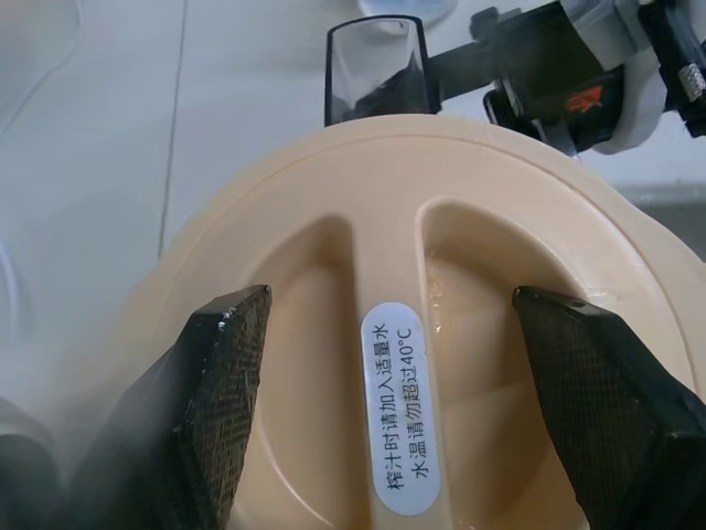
Which is further into the scene, the spot at <373, 476> or the spot at <482, 334>? spot at <482, 334>
If you stretched a string from the round pale orange lid at <331, 188> straight to the spot at <198, 478>, how long would it be, in m? Just the number. 0.071
Does the round pale orange lid at <331, 188> lie beyond 0.2 meters of the camera? (Y/N) N
Give me the depth of the spot at <686, 76>. In m, please. Just the number. 0.118
Camera-wise, the spot at <198, 478> or the spot at <258, 337>, which is closer? spot at <198, 478>
